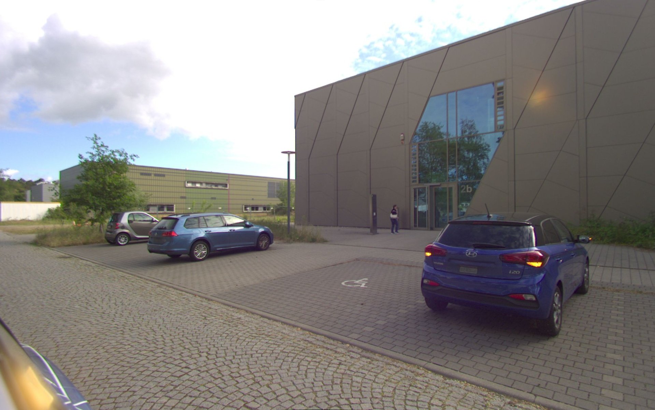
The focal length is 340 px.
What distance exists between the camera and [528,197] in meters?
15.9

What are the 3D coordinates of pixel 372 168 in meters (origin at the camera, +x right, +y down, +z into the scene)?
(3.18, -2.16, 21.60)

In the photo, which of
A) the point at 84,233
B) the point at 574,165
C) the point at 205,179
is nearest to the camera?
the point at 574,165

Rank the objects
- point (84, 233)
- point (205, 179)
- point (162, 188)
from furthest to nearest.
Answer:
point (205, 179) → point (162, 188) → point (84, 233)

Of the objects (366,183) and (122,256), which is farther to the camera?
(366,183)

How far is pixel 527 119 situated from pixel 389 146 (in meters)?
7.39

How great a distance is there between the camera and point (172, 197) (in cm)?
7317

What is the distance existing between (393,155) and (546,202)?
832cm

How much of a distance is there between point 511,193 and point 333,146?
459 inches

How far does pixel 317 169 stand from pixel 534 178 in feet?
44.7

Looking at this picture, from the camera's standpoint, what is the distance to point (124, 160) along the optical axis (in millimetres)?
18925

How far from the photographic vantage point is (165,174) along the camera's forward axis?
72300 mm

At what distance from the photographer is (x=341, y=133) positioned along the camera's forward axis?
2335 cm

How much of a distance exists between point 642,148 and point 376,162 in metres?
12.2

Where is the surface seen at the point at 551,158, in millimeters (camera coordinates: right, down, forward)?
(10316, -1975, 15309)

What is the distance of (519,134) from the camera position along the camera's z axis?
16177 mm

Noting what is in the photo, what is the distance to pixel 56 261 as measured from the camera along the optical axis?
11130 mm

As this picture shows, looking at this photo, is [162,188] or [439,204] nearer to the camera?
[439,204]

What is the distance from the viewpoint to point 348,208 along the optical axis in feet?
74.8

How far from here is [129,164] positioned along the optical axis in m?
19.4

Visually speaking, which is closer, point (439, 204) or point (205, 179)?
point (439, 204)

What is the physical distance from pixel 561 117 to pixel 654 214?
5.08m

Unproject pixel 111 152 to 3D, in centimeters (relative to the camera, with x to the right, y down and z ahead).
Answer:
(-1187, -280, 1911)
